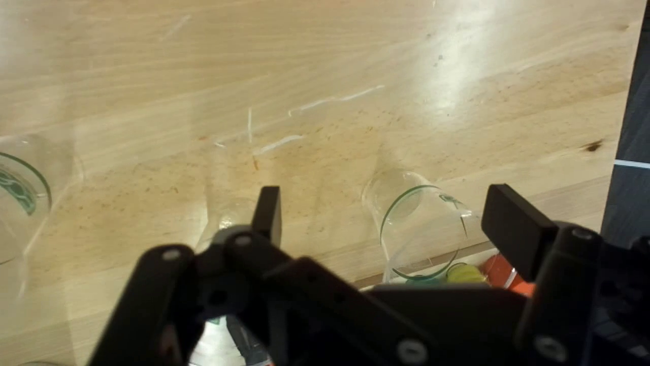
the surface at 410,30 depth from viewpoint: 28 centimetres
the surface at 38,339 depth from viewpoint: 34 centimetres
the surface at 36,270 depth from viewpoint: 31 centimetres
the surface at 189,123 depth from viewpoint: 28 centimetres
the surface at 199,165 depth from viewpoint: 29 centimetres
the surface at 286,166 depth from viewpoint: 31 centimetres
